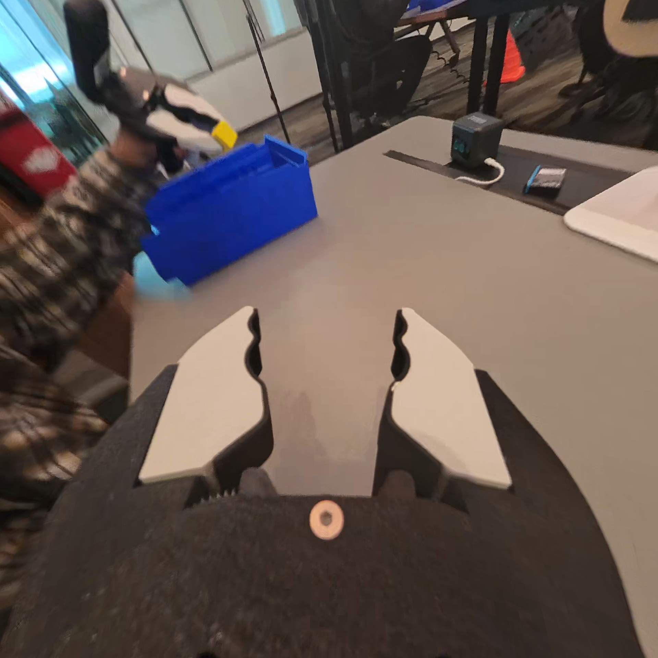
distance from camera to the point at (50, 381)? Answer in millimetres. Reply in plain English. It's about 341 millimeters away.
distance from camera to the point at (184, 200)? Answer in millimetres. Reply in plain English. It's about 562 millimeters away.
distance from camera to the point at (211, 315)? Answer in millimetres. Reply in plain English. It's about 410 millimeters away.
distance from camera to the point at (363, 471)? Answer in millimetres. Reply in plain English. It's about 226 millimeters away.
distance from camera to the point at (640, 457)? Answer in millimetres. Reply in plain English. It's about 185 millimeters away.
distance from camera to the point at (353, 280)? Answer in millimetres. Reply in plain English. It's about 374 millimeters away.
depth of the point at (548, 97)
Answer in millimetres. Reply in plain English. 2268 millimeters.
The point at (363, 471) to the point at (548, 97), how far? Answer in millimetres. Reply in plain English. It's about 3373 millimeters.
